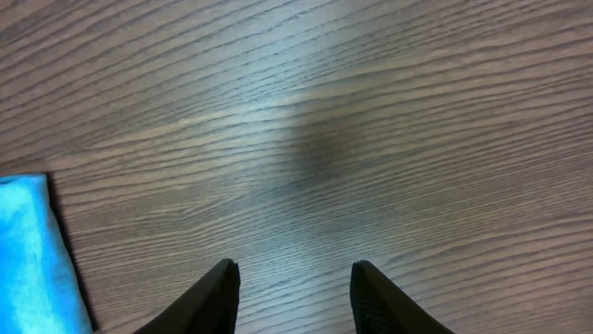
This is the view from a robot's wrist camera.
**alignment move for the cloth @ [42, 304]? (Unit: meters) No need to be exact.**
0.23 to the left, 0.15 down

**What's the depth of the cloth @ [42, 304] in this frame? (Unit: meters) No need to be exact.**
0.27

